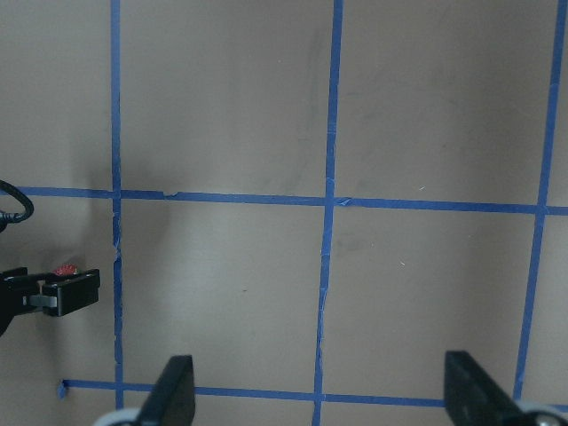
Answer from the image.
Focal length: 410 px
With the spot at (452,403) set to zero depth, the spot at (238,115) sits at 31.8 cm.
The camera sees the spot at (53,196) at a depth of 47.4 cm.
The spot at (149,130) has a depth from the camera of 46.3 cm.
In the real scene, the spot at (238,115) and the spot at (398,359) are separated by 33.8 cm, point to point.
Measured from the camera, the spot at (299,185) is 46.5 cm away.
Looking through the camera, the spot at (258,231) is about 47.2 cm away.
Measured from the camera, the spot at (398,359) is 48.5 cm away.
